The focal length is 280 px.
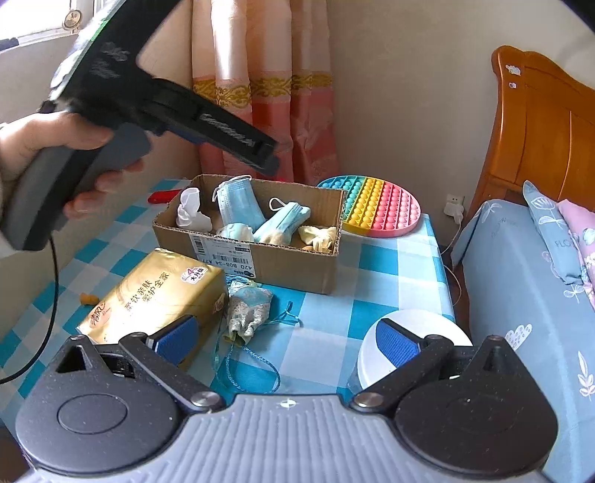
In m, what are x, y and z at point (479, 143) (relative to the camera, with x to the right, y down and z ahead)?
(0.773, -0.455, 0.865)

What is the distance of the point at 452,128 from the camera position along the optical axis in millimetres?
875

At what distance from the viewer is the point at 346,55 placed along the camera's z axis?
832 millimetres

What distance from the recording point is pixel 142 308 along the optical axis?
221 mm

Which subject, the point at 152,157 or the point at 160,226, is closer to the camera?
the point at 160,226

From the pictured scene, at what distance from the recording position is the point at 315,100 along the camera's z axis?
824mm

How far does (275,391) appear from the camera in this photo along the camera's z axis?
0.227m

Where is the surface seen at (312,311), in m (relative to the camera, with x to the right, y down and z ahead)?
(0.025, 0.062, 0.302)

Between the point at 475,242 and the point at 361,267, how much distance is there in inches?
30.30

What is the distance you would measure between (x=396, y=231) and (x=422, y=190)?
832 millimetres

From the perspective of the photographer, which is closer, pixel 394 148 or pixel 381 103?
pixel 381 103

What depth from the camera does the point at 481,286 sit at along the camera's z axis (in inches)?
29.46

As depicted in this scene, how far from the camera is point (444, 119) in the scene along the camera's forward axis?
865mm

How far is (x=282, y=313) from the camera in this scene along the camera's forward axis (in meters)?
0.298

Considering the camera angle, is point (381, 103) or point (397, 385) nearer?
point (397, 385)

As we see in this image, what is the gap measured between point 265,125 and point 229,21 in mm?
272

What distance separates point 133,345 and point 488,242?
990mm
